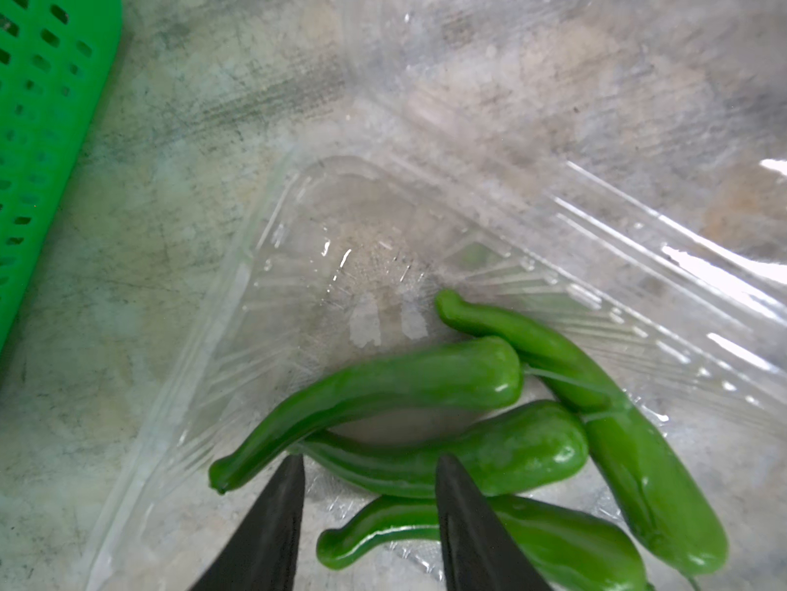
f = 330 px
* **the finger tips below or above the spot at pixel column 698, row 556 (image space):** above
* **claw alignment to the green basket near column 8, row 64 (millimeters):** left by 104; up by 99
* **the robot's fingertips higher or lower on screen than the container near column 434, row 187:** lower
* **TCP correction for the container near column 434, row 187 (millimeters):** right by 23; up by 63
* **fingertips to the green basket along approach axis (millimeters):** 49
